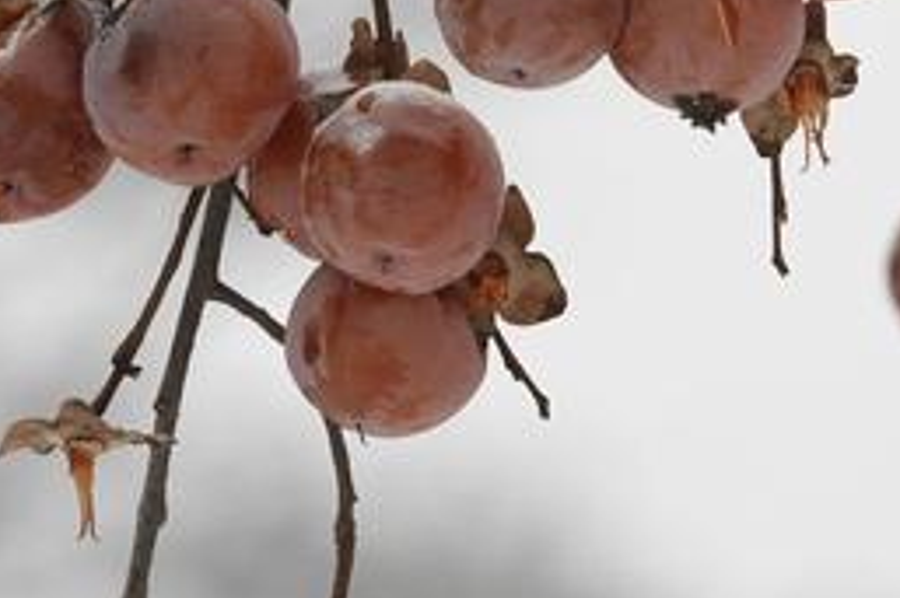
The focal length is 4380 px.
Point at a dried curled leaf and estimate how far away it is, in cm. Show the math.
Position in the image: (75, 445)
Endpoints: (8, 424), (162, 445)
Size in the image = sqrt((162 - 8)^2 + (445 - 424)^2) = 155 px
Real size ≈ 3.4 cm
Depth = focal length * real size / size in the image = 4380 * 3.4 / 155 = 96.1 cm
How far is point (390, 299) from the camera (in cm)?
92.0
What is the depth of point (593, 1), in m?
0.894
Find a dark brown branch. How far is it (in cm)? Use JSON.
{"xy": [141, 561], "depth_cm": 92.9}
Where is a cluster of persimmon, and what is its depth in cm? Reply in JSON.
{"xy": [264, 134], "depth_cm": 92.4}
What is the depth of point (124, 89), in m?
0.909
